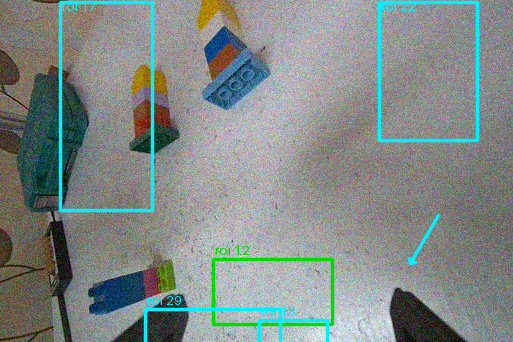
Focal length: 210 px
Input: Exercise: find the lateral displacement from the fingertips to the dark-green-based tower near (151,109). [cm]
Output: 17.6 cm to the left.
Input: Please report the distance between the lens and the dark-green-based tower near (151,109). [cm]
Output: 27.7 cm.
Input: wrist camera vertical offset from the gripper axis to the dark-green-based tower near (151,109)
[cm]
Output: 4.8 cm up.
